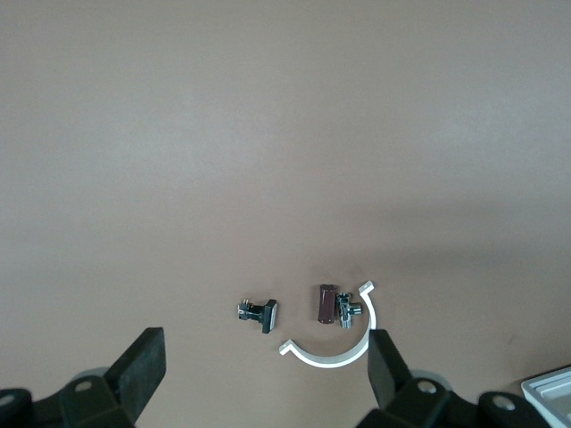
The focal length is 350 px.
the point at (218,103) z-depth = 568 millimeters.
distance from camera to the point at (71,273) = 624 millimeters.
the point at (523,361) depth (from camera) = 609 millimeters.
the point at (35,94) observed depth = 580 millimeters.
